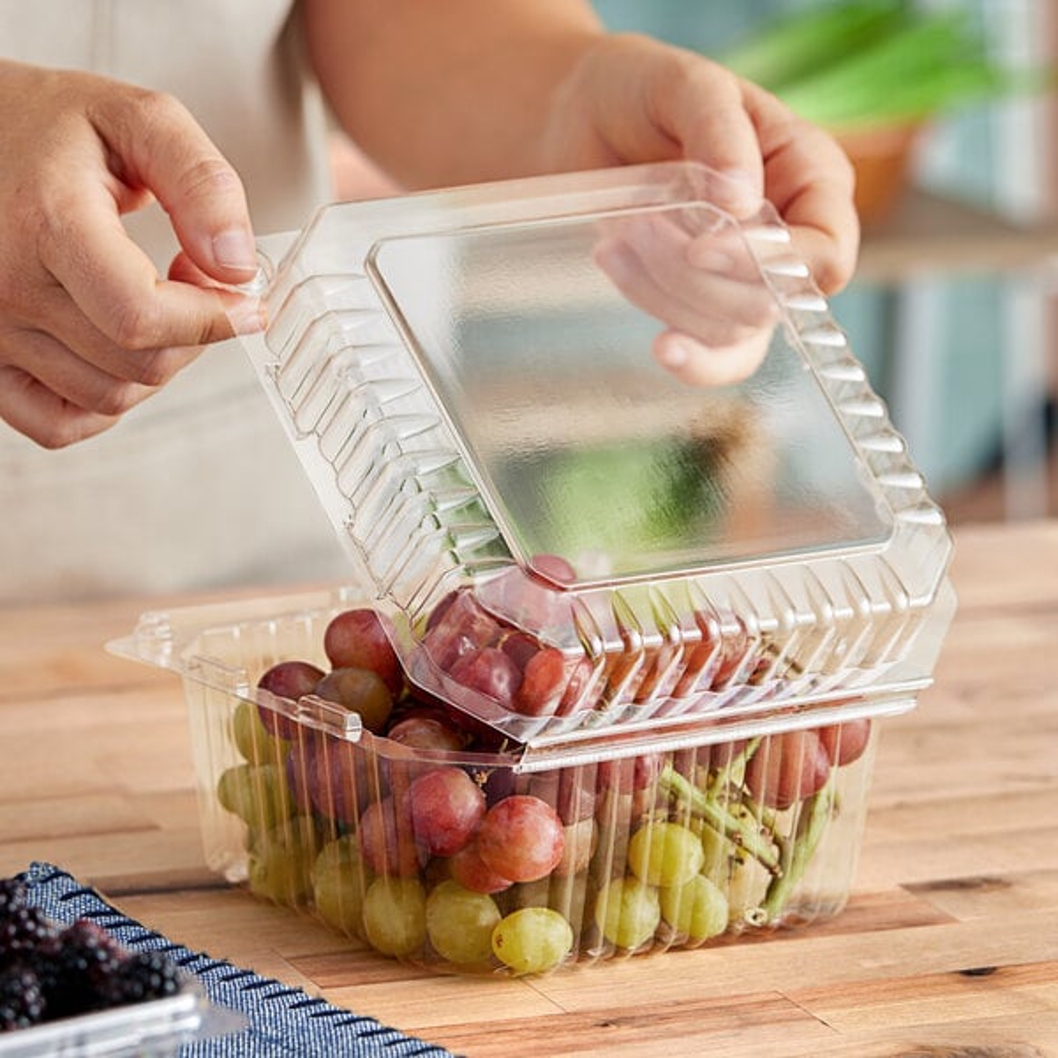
Input: Camera distance of the red grape at (364, 646)? Report lengths in cm. A rough figure will do. Don't use digits.
Output: Seventy-eight centimetres.
Input: how far the red grape at (364, 646) from the terracotta pot at (880, 166)
Report lengths in cm. A rough figure will do. Don't use digits.
Output: Ninety-six centimetres.
Input: The green grape at (341, 886) to the clear plastic clamshell container at (568, 581), how far? Report lengths in cm. A rough figure will do. Don't use digits.
Output: Eleven centimetres.
